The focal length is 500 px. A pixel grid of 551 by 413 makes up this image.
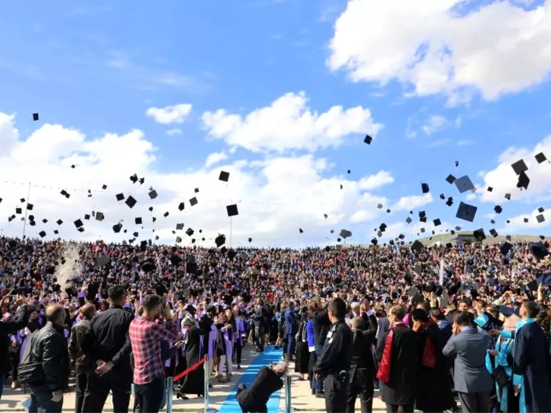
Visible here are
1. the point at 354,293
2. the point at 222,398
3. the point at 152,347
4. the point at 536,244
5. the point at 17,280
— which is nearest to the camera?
the point at 152,347

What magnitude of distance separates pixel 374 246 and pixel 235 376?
39348mm

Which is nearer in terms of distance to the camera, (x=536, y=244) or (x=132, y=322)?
(x=132, y=322)

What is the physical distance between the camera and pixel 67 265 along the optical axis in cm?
4523

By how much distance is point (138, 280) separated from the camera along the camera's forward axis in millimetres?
37740

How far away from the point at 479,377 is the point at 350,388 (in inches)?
58.1

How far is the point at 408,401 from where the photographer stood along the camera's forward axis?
5.76 metres

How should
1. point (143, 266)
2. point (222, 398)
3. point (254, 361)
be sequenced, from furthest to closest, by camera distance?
point (143, 266) → point (254, 361) → point (222, 398)

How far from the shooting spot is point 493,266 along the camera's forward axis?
38766 mm

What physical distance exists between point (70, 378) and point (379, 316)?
25.2 feet

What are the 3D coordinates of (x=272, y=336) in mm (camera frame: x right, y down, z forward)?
(-124, 5271, 20393)

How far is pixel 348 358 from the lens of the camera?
5438 millimetres

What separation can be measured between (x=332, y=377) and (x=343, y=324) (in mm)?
559

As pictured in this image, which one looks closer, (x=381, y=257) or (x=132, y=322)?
(x=132, y=322)

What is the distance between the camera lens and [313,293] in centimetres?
3331

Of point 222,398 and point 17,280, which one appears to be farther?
point 17,280

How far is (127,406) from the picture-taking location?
5370mm

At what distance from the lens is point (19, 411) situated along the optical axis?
8136 mm

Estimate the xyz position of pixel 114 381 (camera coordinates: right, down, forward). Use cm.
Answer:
(-169, 183, 529)

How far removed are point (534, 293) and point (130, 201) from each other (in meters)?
18.8

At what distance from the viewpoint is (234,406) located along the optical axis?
8463 millimetres

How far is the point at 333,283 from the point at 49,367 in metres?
35.4

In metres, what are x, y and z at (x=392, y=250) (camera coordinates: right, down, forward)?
(11.10, 4.23, 47.57)
